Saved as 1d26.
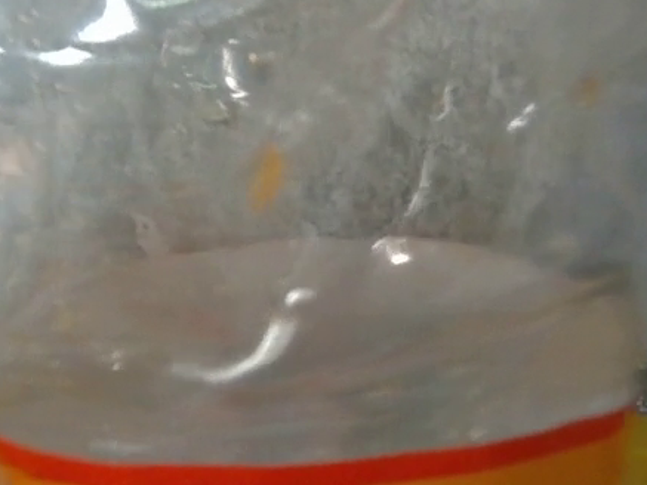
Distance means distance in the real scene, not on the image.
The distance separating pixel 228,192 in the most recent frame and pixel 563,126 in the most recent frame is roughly 4.5 centimeters.
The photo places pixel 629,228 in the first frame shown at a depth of 8.6 centimeters.
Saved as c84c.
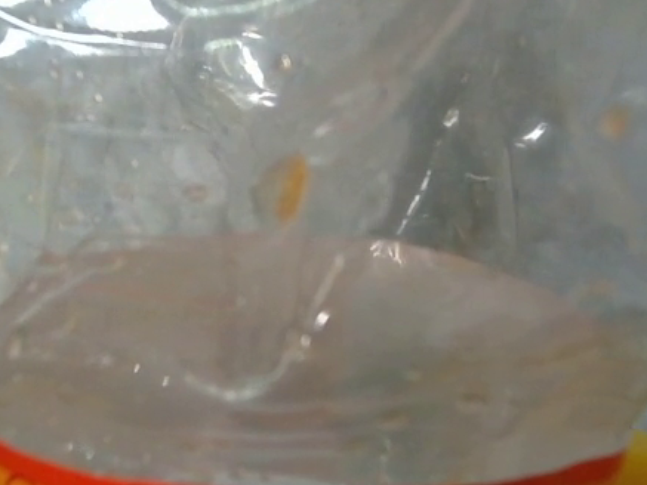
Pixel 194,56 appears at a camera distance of 16.9 centimeters.
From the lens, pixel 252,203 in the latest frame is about 18.0 centimeters away.
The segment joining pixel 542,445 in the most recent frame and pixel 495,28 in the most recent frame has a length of 15.1 centimeters.
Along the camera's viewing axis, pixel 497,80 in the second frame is 19.2 centimeters out.
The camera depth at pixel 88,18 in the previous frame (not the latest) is 6.7 centimeters.
